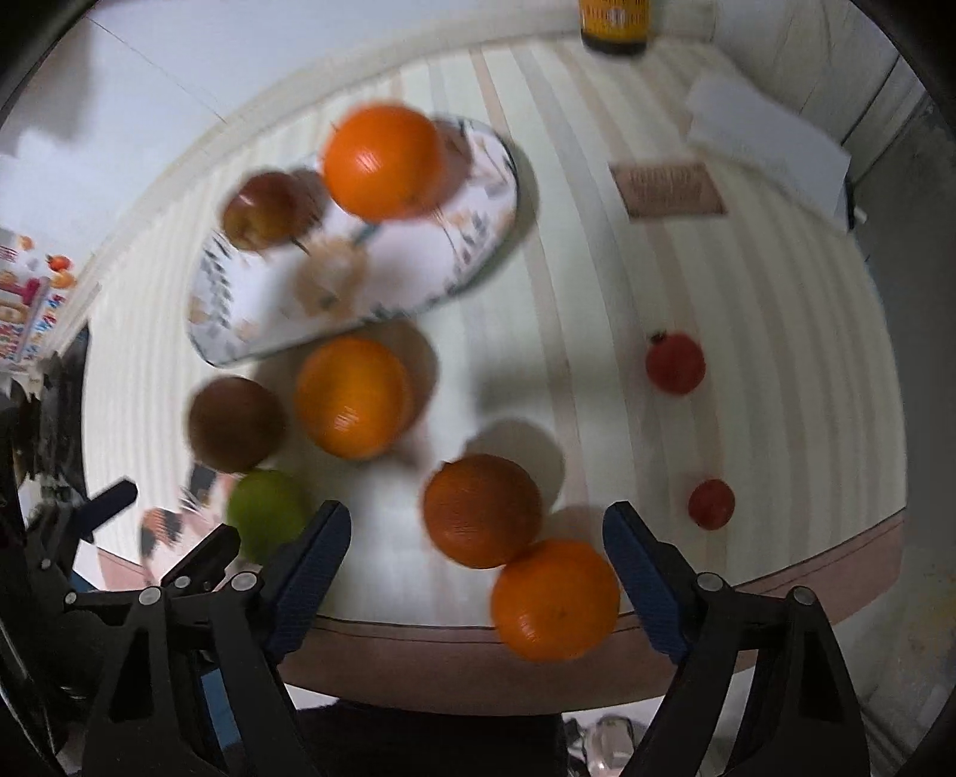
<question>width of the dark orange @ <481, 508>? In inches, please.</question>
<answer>Somewhere near 2 in.</answer>
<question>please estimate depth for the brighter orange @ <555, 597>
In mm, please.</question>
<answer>The depth is 141 mm.</answer>
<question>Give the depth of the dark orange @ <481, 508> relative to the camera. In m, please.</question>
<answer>Maybe 0.15 m.</answer>
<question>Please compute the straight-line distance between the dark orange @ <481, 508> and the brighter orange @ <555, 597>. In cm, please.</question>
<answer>Around 5 cm, point to point.</answer>
